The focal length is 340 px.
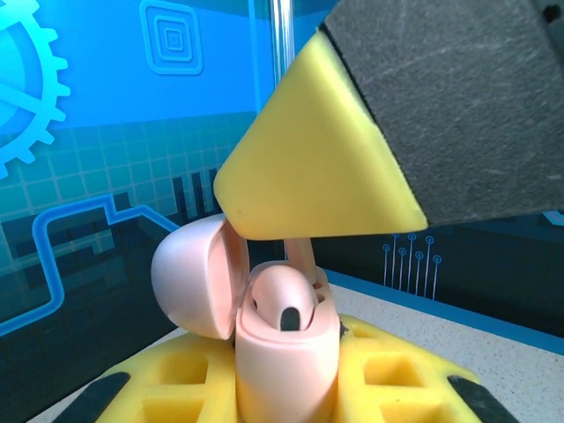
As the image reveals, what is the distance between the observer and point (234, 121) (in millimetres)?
731

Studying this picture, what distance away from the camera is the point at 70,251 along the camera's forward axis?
1.685 ft

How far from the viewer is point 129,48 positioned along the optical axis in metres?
0.542

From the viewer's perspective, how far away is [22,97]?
446 millimetres

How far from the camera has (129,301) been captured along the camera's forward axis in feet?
1.969

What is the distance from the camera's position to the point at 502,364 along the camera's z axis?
54.1cm

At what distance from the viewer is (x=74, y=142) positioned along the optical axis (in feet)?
1.640

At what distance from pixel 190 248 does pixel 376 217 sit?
33 millimetres

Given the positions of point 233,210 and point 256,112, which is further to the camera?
point 256,112

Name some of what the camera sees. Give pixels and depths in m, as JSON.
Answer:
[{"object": "open pink case", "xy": [282, 352], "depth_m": 0.056}, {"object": "pink earbud", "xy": [302, 256], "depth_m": 0.075}]

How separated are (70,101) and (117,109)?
6.8 centimetres

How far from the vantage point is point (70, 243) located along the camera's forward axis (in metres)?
0.513

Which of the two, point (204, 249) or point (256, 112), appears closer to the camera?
point (204, 249)

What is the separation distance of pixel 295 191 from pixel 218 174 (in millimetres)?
19

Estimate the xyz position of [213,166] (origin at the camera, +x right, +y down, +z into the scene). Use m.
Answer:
(-0.140, -0.091, 0.707)

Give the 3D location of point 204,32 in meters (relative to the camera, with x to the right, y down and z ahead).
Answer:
(-0.145, -0.337, 0.642)

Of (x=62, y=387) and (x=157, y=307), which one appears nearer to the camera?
(x=62, y=387)

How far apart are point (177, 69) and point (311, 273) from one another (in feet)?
2.063
